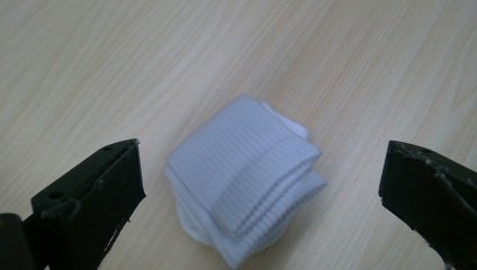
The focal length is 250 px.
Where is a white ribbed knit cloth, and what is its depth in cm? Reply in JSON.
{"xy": [244, 180], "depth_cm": 14.0}
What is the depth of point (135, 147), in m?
0.086
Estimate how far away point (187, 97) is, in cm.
19.7
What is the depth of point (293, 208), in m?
0.139
